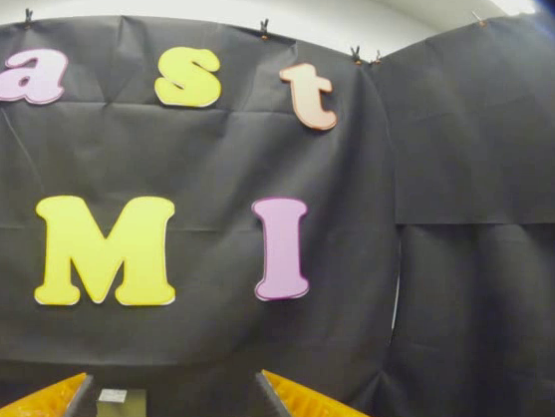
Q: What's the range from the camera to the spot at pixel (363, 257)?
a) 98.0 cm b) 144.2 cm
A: a)
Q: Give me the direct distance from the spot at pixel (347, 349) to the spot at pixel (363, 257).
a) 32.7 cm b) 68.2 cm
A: a)
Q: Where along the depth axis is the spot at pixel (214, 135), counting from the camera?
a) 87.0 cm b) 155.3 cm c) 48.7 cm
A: a)
